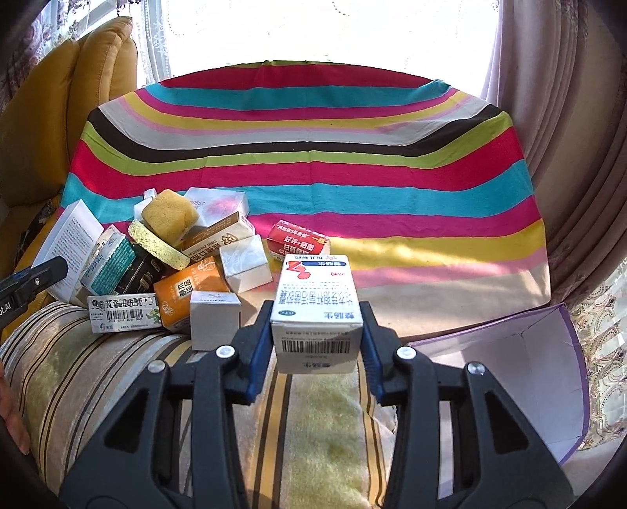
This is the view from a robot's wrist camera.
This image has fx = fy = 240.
what depth is the point at (323,289) at
[a] 11.8 cm
[b] 23.0 cm
[c] 44.7 cm
[d] 87.2 cm
a
what is distance of the point at (256,144) to the camera
[a] 27.0 cm
[b] 70.5 cm
[c] 16.7 cm
[d] 43.6 cm
d
Where along the depth axis is the point at (328,105), counting from the camera?
[a] 143.7 cm
[b] 53.8 cm
[c] 32.9 cm
[d] 87.9 cm
b
At what distance from the camera does the point at (202,244) appear?
[a] 2.8 cm
[b] 11.2 cm
[c] 22.6 cm
[d] 5.6 cm
c
Work out how far the point at (511,201) is from the camera's viewpoint.
[a] 30.2 cm
[b] 59.0 cm
a
Depth of the point at (158,336) from the viewer?
[a] 12.2 cm
[b] 17.3 cm
b
